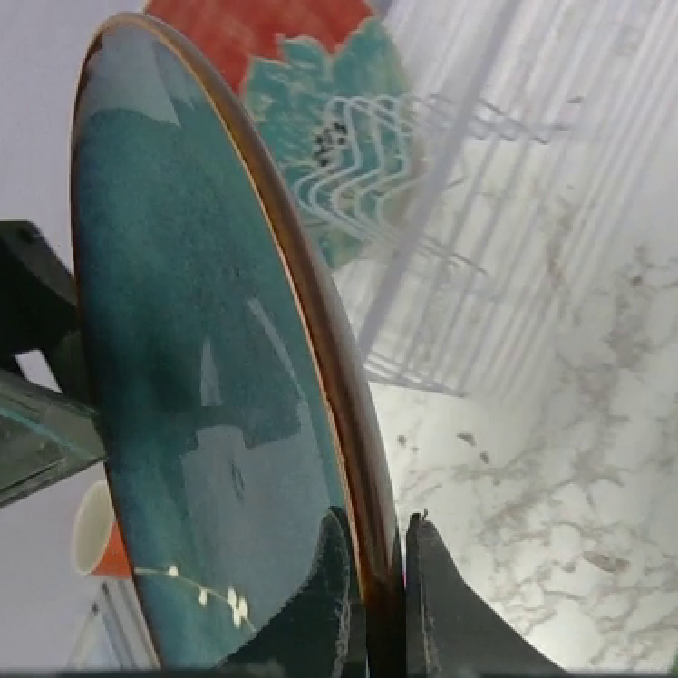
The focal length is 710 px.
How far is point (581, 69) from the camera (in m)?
0.457
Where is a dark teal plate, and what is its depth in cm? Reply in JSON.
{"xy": [238, 426], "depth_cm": 19.9}
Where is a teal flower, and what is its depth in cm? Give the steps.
Location: (327, 113)
Edge pixels: (301, 37), (390, 221)
Apparent span = √((390 − 301)² + (221 − 37)²) = 204 px
True span ≈ 14.2 cm
Distance from the camera = focal length × true span / apparent span = 710 × 14.2 / 204 = 49.4 cm
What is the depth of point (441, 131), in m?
0.550
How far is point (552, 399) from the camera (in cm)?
41.3
